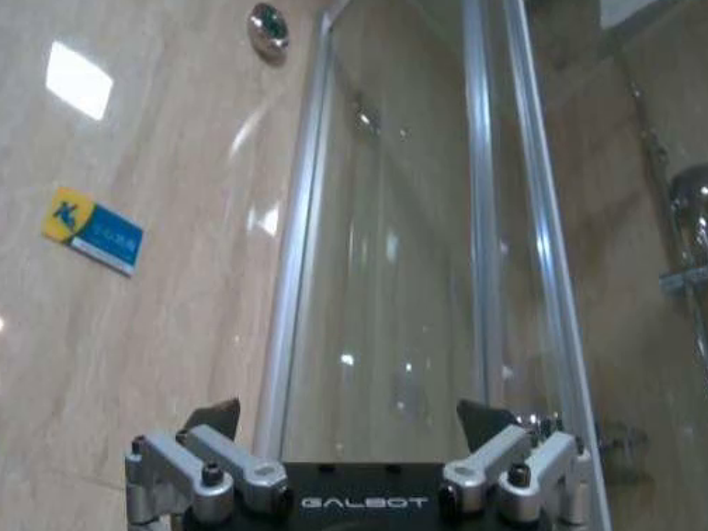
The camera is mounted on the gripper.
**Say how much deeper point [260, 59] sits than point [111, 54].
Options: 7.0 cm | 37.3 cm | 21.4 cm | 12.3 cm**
21.4 cm

